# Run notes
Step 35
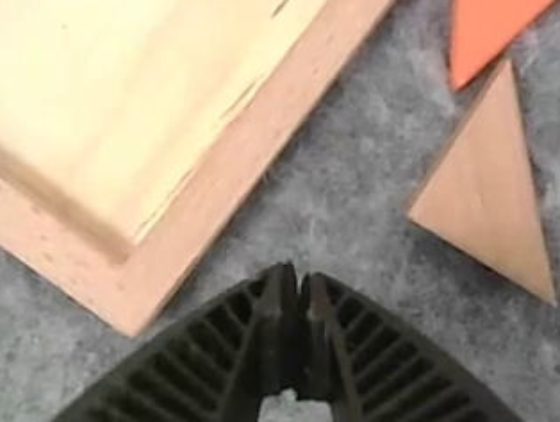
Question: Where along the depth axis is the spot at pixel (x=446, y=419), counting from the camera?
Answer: About 9.5 cm from the camera.

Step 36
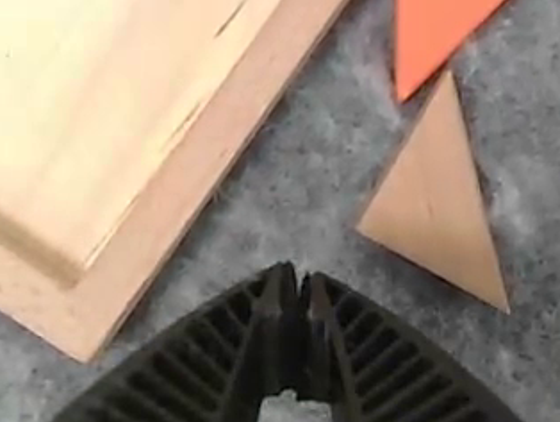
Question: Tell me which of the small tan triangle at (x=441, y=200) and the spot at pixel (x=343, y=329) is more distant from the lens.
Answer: The more distant is the small tan triangle at (x=441, y=200).

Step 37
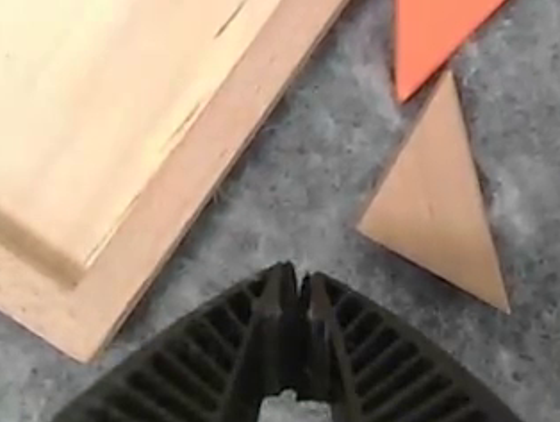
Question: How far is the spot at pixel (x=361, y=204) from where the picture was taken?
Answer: 15.9 cm, roughly.

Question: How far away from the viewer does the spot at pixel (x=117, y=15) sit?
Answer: Estimated at 15.7 cm.

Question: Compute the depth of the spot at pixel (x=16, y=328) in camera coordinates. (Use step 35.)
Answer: Close to 15.7 cm.

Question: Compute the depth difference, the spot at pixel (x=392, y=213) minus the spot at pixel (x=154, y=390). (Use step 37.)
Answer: Just about 4.7 cm.

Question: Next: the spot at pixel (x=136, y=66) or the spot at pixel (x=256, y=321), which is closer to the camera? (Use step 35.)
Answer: The spot at pixel (x=256, y=321) is nearer.

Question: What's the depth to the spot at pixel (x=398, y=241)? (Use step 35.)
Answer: Roughly 15.7 cm.

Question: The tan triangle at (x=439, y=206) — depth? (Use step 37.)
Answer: Close to 15.0 cm.

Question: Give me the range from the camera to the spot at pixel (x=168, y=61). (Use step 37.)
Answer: Close to 15.6 cm.

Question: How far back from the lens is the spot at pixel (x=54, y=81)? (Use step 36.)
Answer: Around 15.6 cm.

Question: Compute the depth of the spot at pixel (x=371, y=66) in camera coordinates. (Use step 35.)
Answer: It's about 15.6 cm away.

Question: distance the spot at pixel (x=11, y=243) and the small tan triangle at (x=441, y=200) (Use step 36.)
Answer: Looks like 7.9 cm.

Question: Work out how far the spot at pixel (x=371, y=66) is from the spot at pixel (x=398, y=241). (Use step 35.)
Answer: Estimated: 3.5 cm.

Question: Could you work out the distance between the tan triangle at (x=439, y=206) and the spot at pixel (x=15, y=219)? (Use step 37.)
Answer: Close to 7.9 cm.

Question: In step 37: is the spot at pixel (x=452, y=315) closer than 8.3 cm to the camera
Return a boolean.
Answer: False

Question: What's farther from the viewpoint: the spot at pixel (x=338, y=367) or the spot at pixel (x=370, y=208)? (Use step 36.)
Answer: Looks like the spot at pixel (x=370, y=208).

